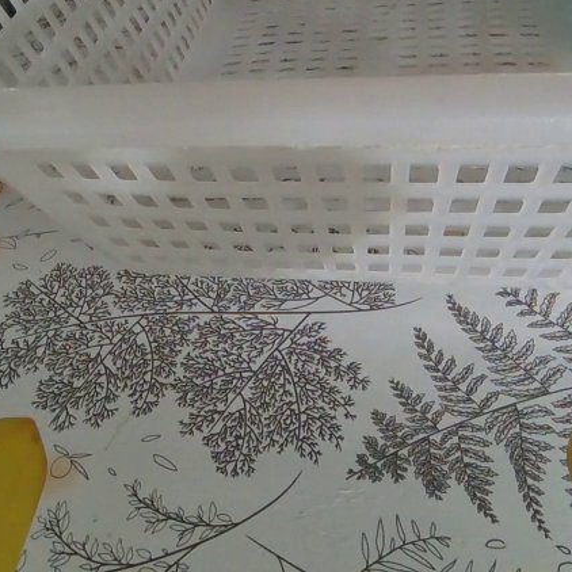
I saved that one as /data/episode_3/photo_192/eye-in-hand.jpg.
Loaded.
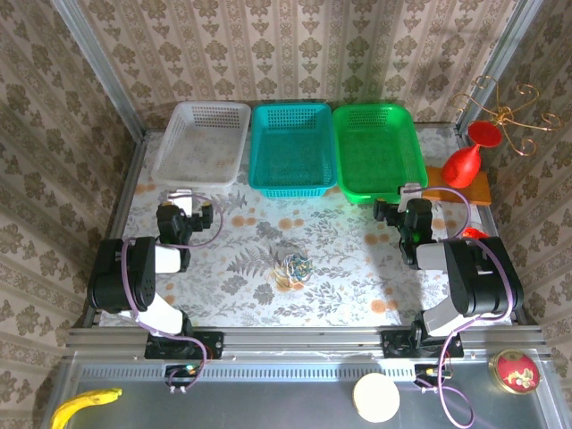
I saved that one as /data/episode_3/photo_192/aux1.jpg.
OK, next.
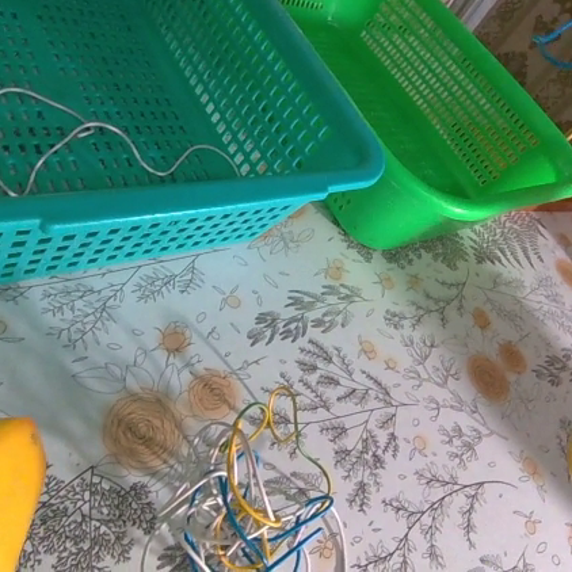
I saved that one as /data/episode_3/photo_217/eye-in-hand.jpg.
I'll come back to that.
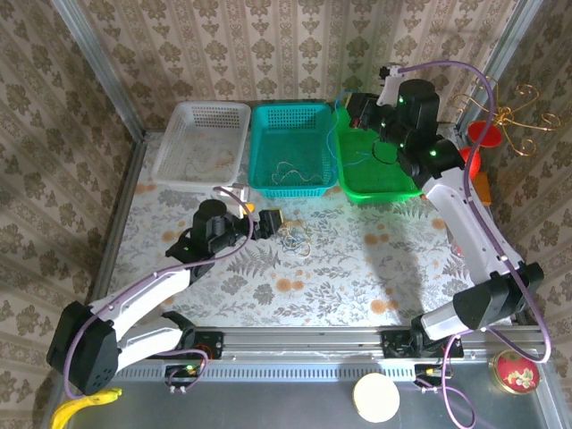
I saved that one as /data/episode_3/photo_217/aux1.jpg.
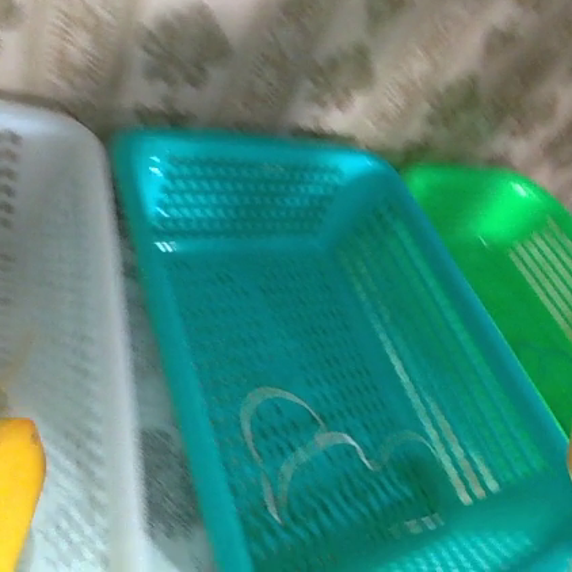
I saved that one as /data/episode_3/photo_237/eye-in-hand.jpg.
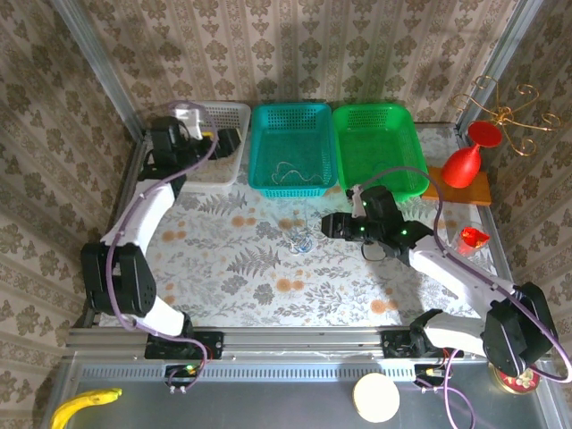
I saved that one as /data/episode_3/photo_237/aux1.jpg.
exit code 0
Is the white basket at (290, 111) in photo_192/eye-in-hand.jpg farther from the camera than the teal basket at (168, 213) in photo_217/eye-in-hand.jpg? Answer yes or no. No
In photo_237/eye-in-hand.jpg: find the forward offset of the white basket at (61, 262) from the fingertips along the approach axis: Approx. 225mm
